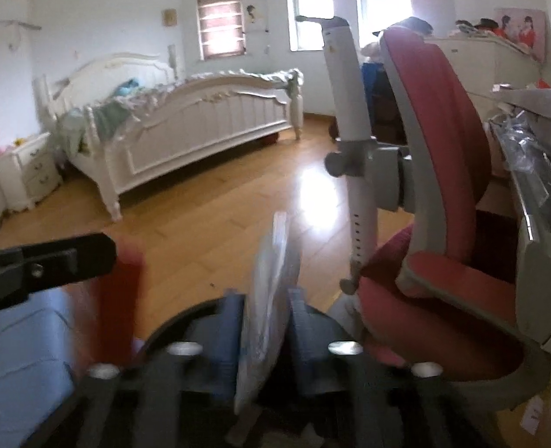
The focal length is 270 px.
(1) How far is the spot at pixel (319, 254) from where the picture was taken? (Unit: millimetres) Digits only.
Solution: 1119
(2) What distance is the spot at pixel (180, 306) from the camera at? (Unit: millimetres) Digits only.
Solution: 895
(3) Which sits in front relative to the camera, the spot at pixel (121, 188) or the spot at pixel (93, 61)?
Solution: spot at pixel (121, 188)
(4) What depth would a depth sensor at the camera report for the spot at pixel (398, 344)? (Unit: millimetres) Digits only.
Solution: 359
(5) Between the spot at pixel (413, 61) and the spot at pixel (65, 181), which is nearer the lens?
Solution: spot at pixel (413, 61)
